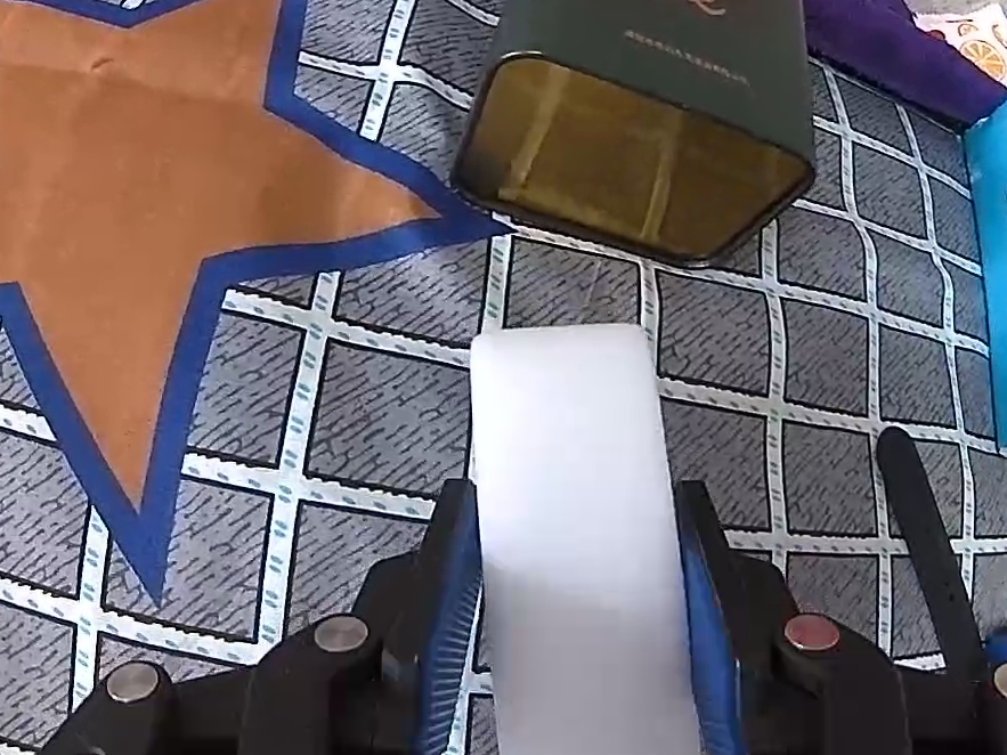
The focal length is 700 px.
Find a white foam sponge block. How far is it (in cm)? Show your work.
Position in the image: (571, 511)
Opposite edges: (487, 591), (681, 570)
Span in pixels = sqrt((681 - 487)**2 + (591 - 570)**2) = 195 px
Physical span ~ 2.8 cm
Distance from the camera = focal length * physical span / span in pixels = 700 * 2.8 / 195 = 10.1 cm
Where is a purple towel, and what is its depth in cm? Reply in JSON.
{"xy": [870, 21], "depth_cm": 24.2}
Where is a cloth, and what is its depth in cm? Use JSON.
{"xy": [13, 465], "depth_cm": 12.1}
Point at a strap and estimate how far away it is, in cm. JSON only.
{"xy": [920, 536], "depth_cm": 20.1}
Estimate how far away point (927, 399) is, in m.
0.224
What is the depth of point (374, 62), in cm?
18.9
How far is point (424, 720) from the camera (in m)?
0.067
